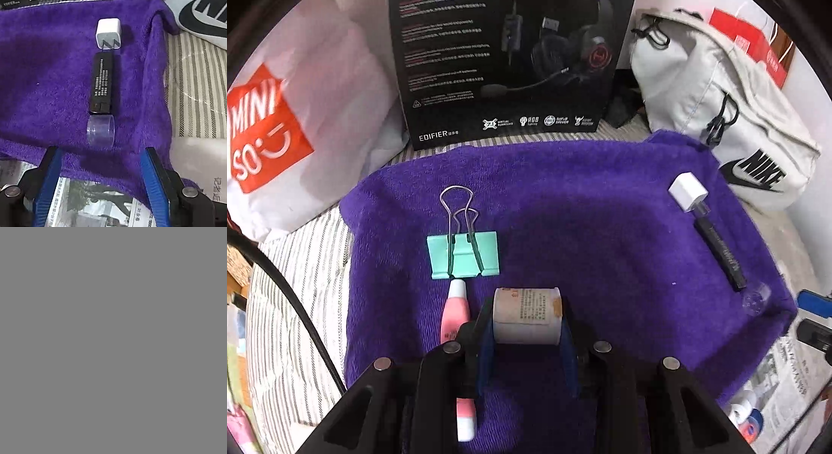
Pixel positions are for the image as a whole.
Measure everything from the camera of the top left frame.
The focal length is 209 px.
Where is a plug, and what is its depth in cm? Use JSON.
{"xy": [108, 33], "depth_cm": 22.7}
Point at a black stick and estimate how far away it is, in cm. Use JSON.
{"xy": [103, 83], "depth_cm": 20.4}
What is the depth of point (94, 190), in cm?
16.3
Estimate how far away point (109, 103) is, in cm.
19.0
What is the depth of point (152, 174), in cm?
8.9
